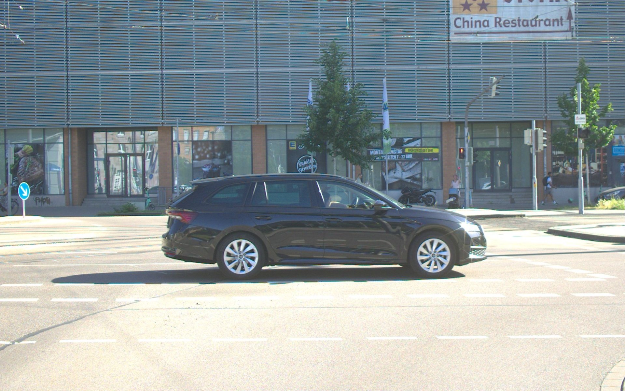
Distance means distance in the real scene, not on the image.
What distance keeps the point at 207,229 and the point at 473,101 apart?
48.4 metres

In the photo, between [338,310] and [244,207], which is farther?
[244,207]

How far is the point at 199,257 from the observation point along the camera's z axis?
1536 cm

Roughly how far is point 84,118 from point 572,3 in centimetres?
2804

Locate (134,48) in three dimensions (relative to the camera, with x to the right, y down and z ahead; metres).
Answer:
(-9.95, -8.05, 63.03)

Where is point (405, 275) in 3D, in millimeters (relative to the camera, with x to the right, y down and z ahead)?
(1330, 1161, 15539)

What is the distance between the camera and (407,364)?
917cm

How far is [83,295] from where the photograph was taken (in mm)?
13638

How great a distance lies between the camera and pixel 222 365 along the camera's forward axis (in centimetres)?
902

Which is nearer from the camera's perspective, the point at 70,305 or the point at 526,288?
the point at 70,305

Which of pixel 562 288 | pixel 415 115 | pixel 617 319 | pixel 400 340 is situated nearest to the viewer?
pixel 400 340

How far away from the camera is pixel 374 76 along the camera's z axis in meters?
62.5

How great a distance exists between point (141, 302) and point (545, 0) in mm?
52430

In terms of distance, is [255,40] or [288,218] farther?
[255,40]

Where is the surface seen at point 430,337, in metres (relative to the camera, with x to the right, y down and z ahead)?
(1.14, 1.38, 10.60)

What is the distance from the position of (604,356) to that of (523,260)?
932 centimetres

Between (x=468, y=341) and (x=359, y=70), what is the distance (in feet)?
173

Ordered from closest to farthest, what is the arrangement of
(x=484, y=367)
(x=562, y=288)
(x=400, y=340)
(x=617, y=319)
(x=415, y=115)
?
(x=484, y=367), (x=400, y=340), (x=617, y=319), (x=562, y=288), (x=415, y=115)

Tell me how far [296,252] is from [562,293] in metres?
3.63

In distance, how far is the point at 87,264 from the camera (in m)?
17.9

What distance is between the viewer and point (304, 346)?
998 cm

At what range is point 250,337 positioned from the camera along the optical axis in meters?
10.4

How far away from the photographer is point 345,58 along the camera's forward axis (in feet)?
178
